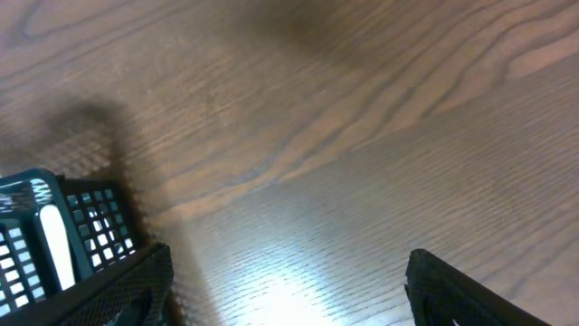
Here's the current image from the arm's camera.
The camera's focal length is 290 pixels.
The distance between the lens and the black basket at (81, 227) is 8.8 inches.
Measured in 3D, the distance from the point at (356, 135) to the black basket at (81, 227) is 9.4 inches.
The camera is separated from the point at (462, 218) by 10.4 inches.
